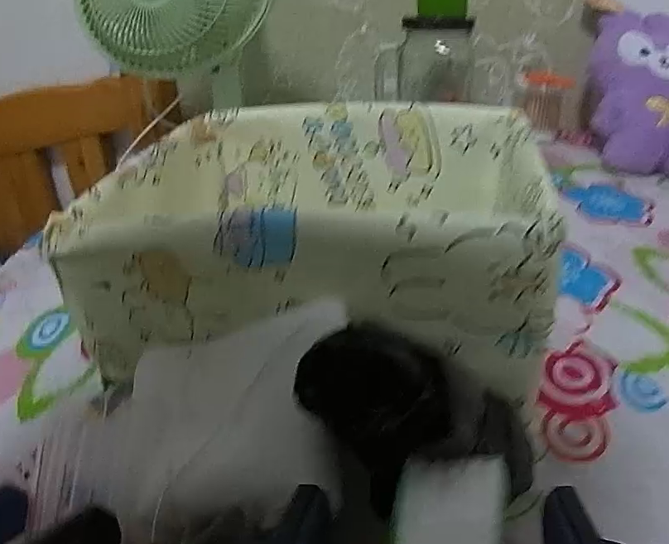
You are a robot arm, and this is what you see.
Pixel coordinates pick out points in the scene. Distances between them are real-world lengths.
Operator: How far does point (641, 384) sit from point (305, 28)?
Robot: approximately 582 millimeters
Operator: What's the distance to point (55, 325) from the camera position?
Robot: approximately 310 millimeters
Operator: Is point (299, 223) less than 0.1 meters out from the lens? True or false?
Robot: false
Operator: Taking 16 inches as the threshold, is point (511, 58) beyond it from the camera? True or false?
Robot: true
